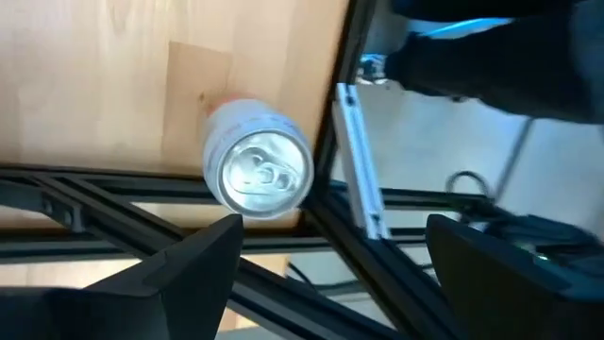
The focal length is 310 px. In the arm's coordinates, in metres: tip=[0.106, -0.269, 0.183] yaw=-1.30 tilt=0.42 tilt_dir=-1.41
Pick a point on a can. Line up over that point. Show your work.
Can: pixel (259, 170)
Where the gripper would land: (257, 149)
Gap right in the image ≈ 0.000 m
Gap up in the image ≈ -0.012 m
Image right, in the arm's axes = (cos(yaw), sin(yaw)) = (cos(-1.30), sin(-1.30)) = (0.267, -0.964)
Image up, in the arm's axes = (-sin(yaw), cos(yaw)) = (0.964, 0.267)
Move = gap right × image right + gap up × image up = 0.000 × (0.267, -0.964) + (-0.012) × (0.964, 0.267) = (-0.012, -0.003) m
New position = tip + move = (0.106, -0.269) + (-0.012, -0.003) = (0.094, -0.272) m
Distance to move = √((-0.012)² + (-0.003)²) = 0.012 m
Lined up before the move (within 0.02 m)? 0.012 < 0.02, so yes
